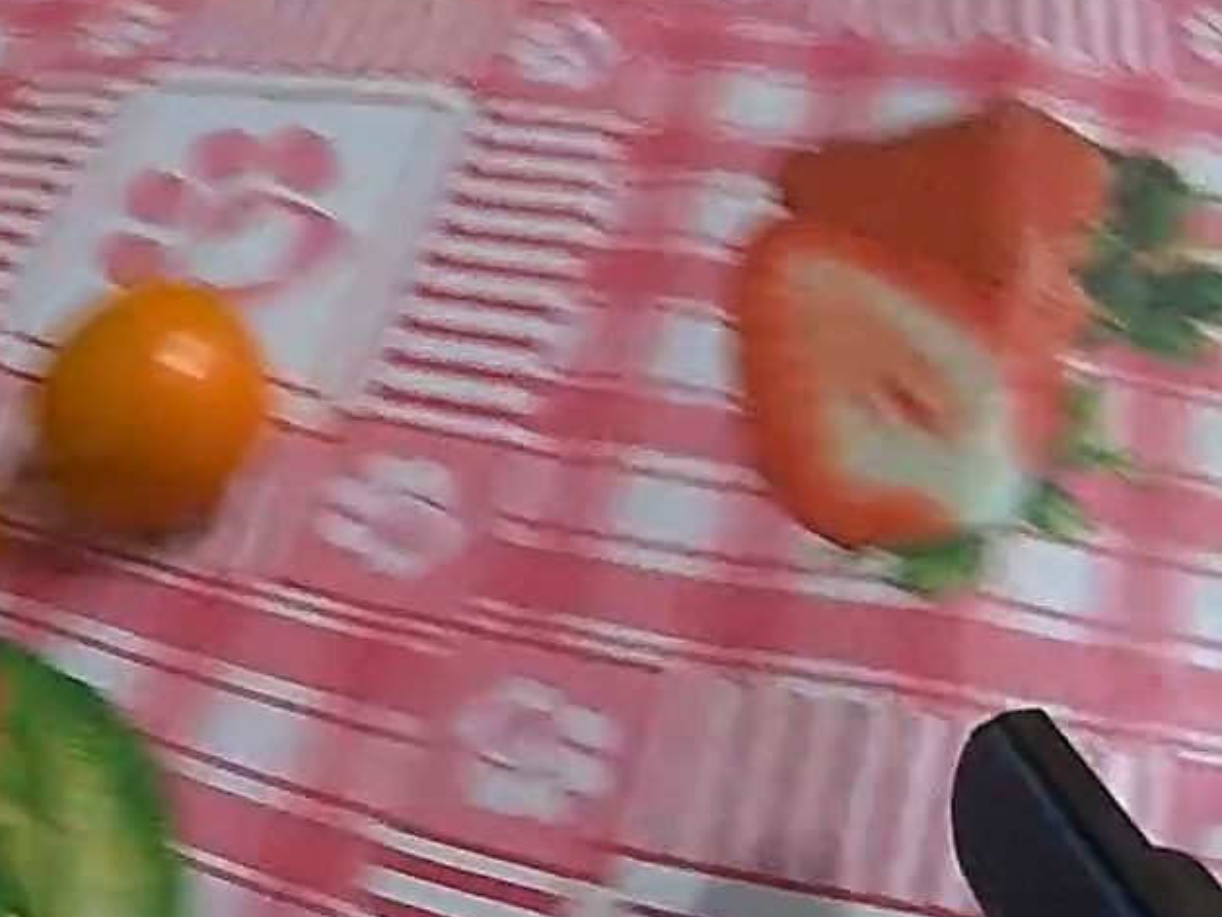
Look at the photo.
Input: Could you tell me the width of the small orange at <158, 384> (centimeters)? Leave out the unit.
Output: 3.0
Input: camera to the small orange at <158, 384> distance pls
(Unit: centimeters) Leave out the unit.
Output: 15.7
